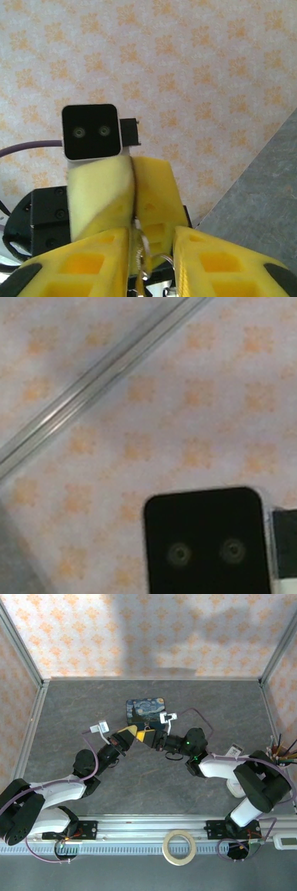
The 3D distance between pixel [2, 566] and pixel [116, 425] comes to 10.9 inches.
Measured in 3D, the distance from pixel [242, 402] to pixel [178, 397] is 3.9 inches.
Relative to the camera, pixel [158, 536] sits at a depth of 7.3 inches.
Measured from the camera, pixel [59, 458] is 35.4 inches away.
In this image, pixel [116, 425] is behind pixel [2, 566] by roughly 6.2 inches.
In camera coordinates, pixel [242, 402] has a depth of 32.3 inches.
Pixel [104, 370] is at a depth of 34.8 inches.
